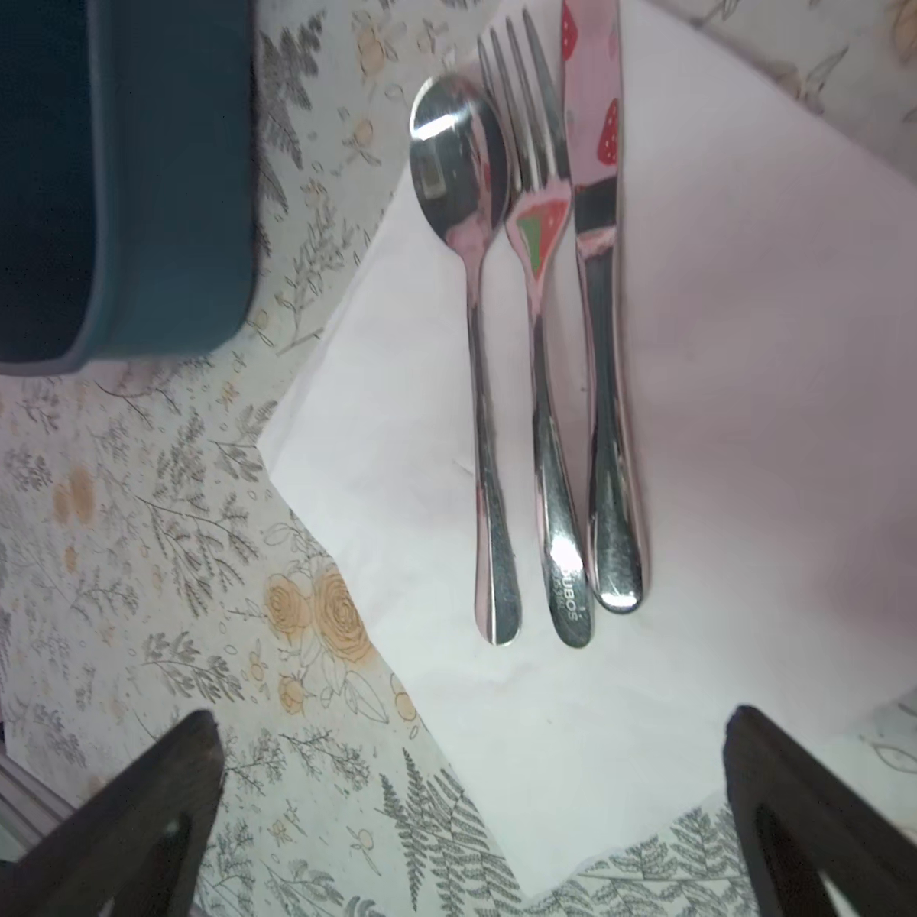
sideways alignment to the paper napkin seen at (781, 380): right: 74mm
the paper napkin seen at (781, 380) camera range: 122mm
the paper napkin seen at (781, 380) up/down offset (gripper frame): up: 46mm
